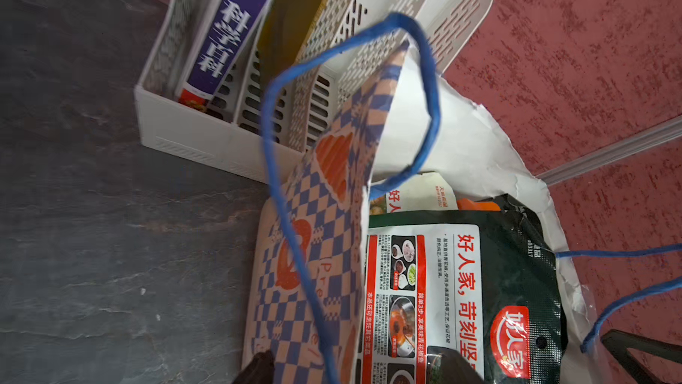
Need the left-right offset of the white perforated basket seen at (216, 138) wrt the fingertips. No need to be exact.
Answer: 6 inches left
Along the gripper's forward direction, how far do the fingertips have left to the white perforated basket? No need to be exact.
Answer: About 9 inches
